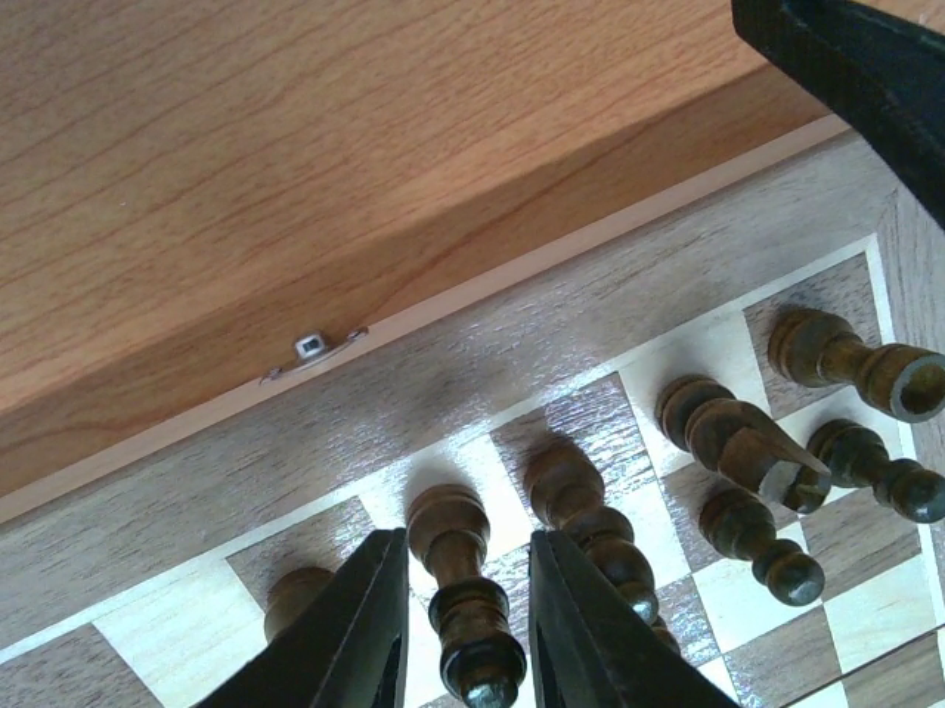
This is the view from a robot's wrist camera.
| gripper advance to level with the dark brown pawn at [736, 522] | 3.0 centimetres |
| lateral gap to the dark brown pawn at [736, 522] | 6.0 centimetres right |
